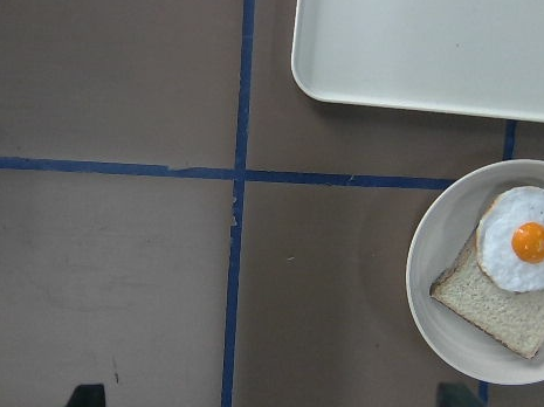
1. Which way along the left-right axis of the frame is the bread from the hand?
Right
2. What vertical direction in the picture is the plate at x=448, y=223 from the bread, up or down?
Up
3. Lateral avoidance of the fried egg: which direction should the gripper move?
Left
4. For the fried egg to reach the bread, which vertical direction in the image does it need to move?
Down
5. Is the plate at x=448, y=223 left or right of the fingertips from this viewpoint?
Right
